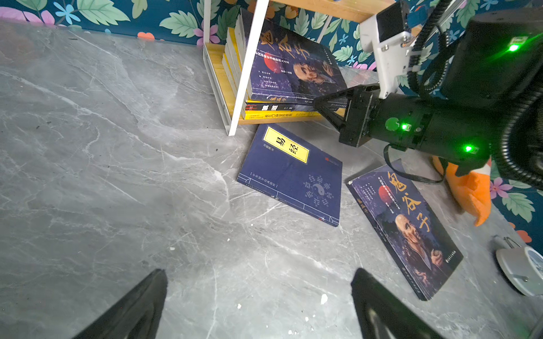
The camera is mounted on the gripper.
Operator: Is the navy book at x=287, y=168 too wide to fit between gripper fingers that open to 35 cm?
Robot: no
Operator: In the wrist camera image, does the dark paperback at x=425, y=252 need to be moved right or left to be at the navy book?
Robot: left
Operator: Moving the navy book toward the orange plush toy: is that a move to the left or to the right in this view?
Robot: right
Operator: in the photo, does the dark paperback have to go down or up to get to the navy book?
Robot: up
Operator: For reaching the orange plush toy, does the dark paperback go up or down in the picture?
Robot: up
